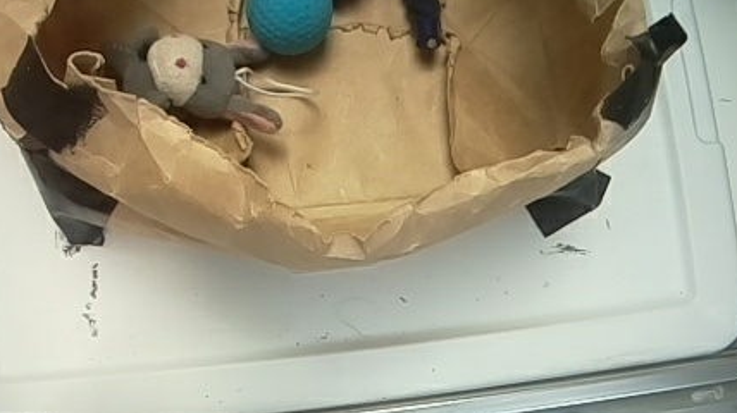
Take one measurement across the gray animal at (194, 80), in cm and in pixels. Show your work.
Actual span ≈ 3.5 cm
Edge pixels: (187, 111), (205, 39)
Span in the image = sqrt((205 - 187)^2 + (111 - 39)^2) = 74 px
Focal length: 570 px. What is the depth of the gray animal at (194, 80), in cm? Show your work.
Depth = focal length * actual span / span in the image = 570 * 3.5 / 74 = 27.0 cm
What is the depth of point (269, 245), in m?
0.167
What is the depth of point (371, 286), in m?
0.280
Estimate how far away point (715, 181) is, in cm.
27.9
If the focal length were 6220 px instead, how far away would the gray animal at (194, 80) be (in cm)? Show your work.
Depth = focal length * actual span / span in the image = 6220 * 3.5 / 74 = 294.2 cm
